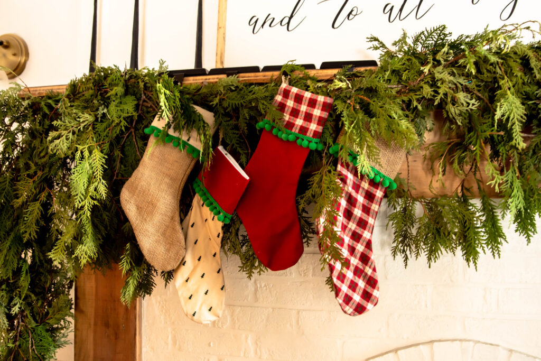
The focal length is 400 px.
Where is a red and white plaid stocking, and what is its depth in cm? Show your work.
Location: (360, 228)
Edge pixels: (346, 313), (378, 139)
Size in the image = sqrt((378 - 346)^2 + (313 - 139)^2) = 177 px
Actual size ≈ 41.3 cm
Distance from the camera = focal length * actual size / size in the image = 400 * 41.3 / 177 = 93.3 cm
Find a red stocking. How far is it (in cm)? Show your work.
Location: (282, 177)
Edge pixels: (264, 264), (299, 90)
Size in the image = sqrt((299 - 264)^2 + (264 - 90)^2) = 177 px
Actual size ≈ 43.5 cm
Distance from the camera = focal length * actual size / size in the image = 400 * 43.5 / 177 = 98.3 cm
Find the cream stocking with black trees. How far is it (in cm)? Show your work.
Location: (208, 239)
Edge pixels: (194, 320), (223, 149)
Size in the image = sqrt((223 - 194)^2 + (320 - 149)^2) = 173 px
Actual size ≈ 43.4 cm
Distance from the camera = focal length * actual size / size in the image = 400 * 43.4 / 173 = 100.3 cm
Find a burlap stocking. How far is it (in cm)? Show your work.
Location: (160, 193)
Edge pixels: (149, 262), (196, 107)
Size in the image = sqrt((196 - 149)^2 + (262 - 107)^2) = 162 px
Actual size ≈ 39.9 cm
Distance from the camera = focal length * actual size / size in the image = 400 * 39.9 / 162 = 98.5 cm
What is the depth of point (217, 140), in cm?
107.1
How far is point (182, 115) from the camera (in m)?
0.956
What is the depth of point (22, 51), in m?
1.518
